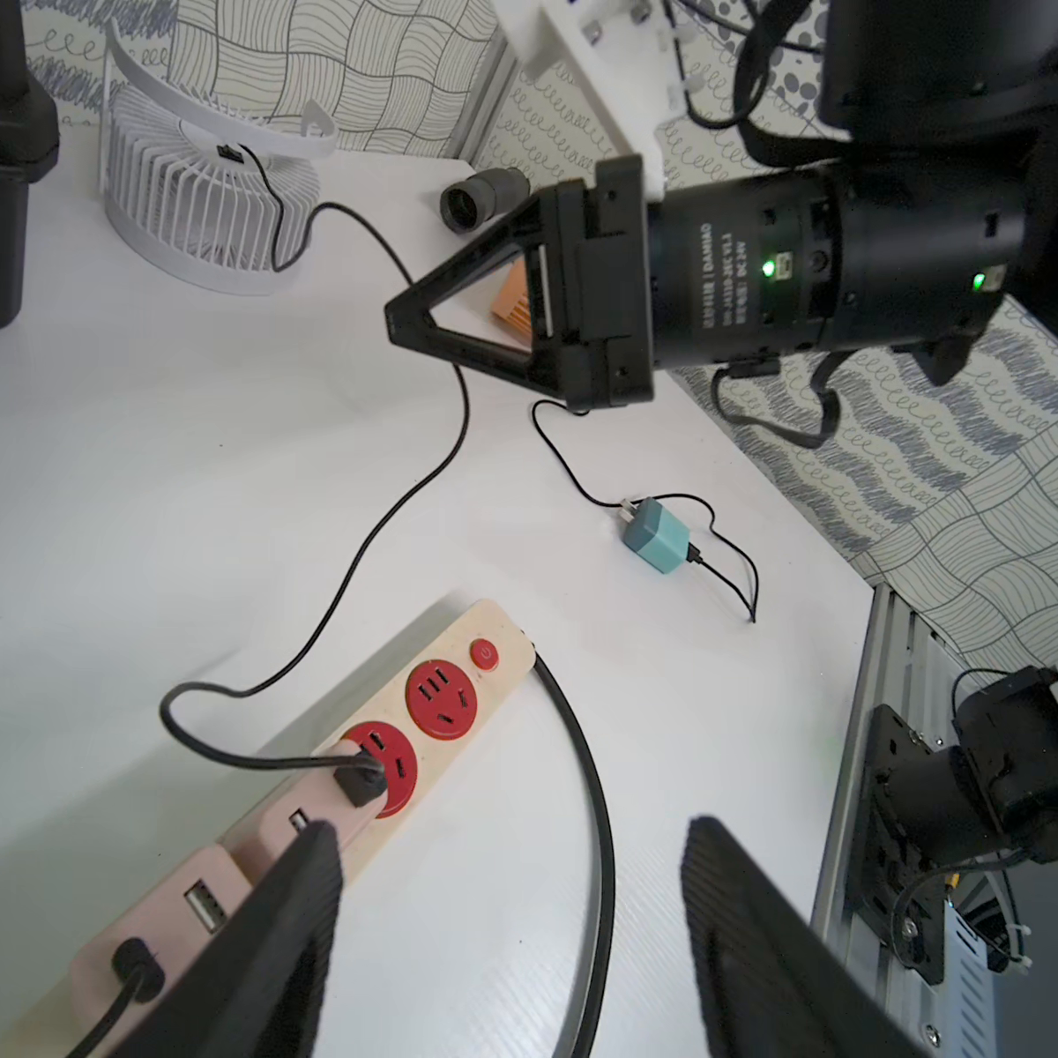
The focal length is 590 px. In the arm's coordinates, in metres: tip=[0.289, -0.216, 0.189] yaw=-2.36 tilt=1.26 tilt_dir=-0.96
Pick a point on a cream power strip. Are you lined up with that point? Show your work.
Cream power strip: at (414, 725)
Spot straight below the gripper: (279, 987)
Gap right in the picture ≈ 0.029 m
Gap up in the picture ≈ 0.086 m
Picture right, in the arm's axes = (cos(yaw), sin(yaw)) = (cos(-2.36), sin(-2.36)) = (-0.710, -0.704)
Picture up, in the arm's axes = (-sin(yaw), cos(yaw)) = (0.704, -0.710)
Move = gap right · picture right + gap up · picture up = 0.029 · (-0.710, -0.704) + 0.086 · (0.704, -0.710) = (0.040, -0.081) m
New position = tip + move = (0.289, -0.216) + (0.040, -0.081) = (0.329, -0.297) m
Distance to move = √(0.040² + (-0.081)²) = 0.090 m
Lined up (within 0.02 m)? 0.090 ≥ 0.02, so no
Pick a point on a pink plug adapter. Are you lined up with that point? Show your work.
Pink plug adapter: at (315, 795)
Spot straight below the gripper: (279, 987)
Gap right in the picture ≈ -0.015 m (as if seen from straight overhead; perspective puts the point's pixel right of the landing spot)
Gap up in the picture ≈ 0.037 m
Picture right, in the arm's axes = (cos(yaw), sin(yaw)) = (cos(-2.36), sin(-2.36)) = (-0.710, -0.704)
Picture up, in the arm's axes = (-sin(yaw), cos(yaw)) = (0.704, -0.710)
Move = gap right · picture right + gap up · picture up = -0.015 · (-0.710, -0.704) + 0.037 · (0.704, -0.710) = (0.037, -0.016) m
New position = tip + move = (0.289, -0.216) + (0.037, -0.016) = (0.326, -0.232) m
Distance to move = √(0.037² + (-0.016)²) = 0.040 m
Lined up (within 0.02 m)? 0.040 ≥ 0.02, so no
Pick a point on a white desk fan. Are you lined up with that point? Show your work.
White desk fan: at (191, 211)
Spot straight below the gripper: (279, 987)
Gap right in the picture ≈ -0.154 m
Gap up in the picture ≈ 0.346 m
Picture right, in the arm's axes = (cos(yaw), sin(yaw)) = (cos(-2.36), sin(-2.36)) = (-0.710, -0.704)
Picture up, in the arm's axes = (-sin(yaw), cos(yaw)) = (0.704, -0.710)
Move = gap right · picture right + gap up · picture up = -0.154 · (-0.710, -0.704) + 0.346 · (0.704, -0.710) = (0.353, -0.137) m
New position = tip + move = (0.289, -0.216) + (0.353, -0.137) = (0.642, -0.353) m
Distance to move = √(0.353² + (-0.137)²) = 0.379 m
Lined up (within 0.02 m)? 0.379 ≥ 0.02, so no
